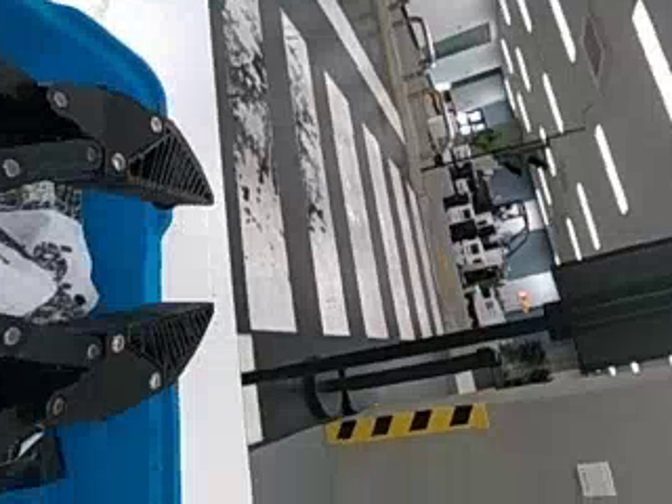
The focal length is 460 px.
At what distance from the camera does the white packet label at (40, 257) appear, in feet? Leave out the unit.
0.8

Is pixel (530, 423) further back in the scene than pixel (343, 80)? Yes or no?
No

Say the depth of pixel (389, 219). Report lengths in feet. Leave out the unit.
15.3

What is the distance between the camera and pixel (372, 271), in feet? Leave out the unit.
12.3

